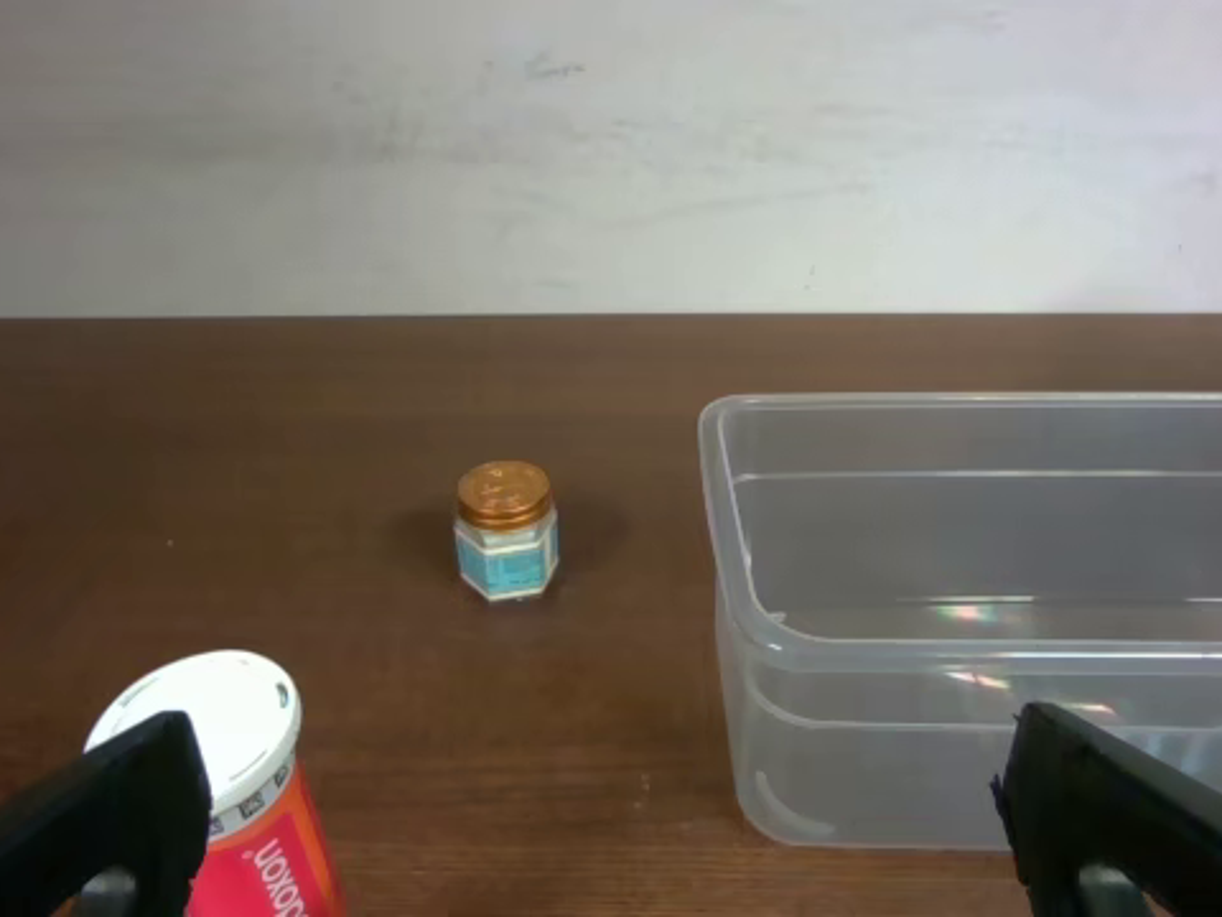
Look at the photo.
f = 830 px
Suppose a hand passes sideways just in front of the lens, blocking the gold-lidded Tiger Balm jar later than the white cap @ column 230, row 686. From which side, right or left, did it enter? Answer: Left
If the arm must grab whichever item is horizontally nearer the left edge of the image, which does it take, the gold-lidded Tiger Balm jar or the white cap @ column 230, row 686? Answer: The white cap
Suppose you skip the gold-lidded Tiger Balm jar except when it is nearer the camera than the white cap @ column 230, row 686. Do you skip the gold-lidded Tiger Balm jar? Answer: Yes
